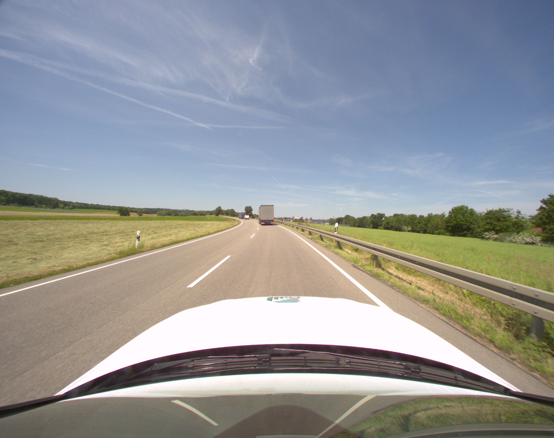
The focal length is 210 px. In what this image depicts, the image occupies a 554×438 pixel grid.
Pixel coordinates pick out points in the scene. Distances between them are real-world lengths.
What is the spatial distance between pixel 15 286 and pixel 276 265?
654 centimetres

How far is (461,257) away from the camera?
12.2 metres

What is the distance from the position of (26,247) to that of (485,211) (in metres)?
90.5

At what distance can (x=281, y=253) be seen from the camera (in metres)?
9.00

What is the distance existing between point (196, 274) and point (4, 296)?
3748 mm

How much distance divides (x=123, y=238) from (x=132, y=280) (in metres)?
19.8

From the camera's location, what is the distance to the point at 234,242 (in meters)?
13.3

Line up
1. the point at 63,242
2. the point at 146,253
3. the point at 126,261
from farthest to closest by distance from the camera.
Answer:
1. the point at 63,242
2. the point at 146,253
3. the point at 126,261

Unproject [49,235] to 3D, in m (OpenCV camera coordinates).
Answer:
(-25.51, 1.90, 22.84)

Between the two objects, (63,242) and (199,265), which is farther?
(63,242)

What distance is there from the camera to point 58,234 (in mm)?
23718

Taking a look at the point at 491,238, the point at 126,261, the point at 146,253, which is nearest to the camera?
the point at 126,261

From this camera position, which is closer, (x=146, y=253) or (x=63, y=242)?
(x=146, y=253)

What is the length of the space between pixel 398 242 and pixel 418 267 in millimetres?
16183

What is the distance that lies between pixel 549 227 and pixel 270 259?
2590 inches

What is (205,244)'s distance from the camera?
496 inches

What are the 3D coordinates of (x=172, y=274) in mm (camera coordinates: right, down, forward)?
(-3125, 1609, 5984)

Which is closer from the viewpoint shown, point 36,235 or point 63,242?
point 63,242

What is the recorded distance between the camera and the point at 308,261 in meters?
7.27

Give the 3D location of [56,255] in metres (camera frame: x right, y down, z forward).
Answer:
(-13.82, 2.28, 12.79)

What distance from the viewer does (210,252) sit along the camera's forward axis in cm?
965

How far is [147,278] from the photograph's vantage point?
548 cm

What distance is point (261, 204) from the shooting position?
3972 centimetres
